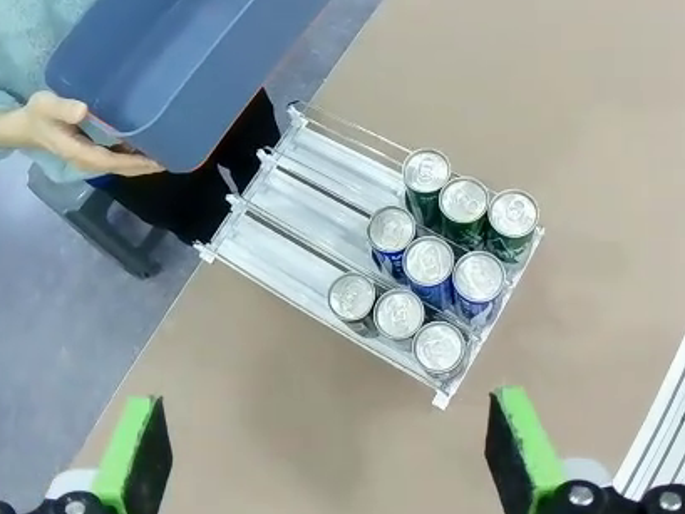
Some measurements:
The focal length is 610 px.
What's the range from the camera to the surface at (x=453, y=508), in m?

~0.653 meters

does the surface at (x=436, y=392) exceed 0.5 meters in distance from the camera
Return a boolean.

True

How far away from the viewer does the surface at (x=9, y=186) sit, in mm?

~2076 millimeters

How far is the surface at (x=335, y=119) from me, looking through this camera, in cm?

~82.7 centimeters

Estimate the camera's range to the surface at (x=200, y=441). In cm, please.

~73.6 centimeters

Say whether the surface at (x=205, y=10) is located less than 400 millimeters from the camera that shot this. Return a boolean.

False

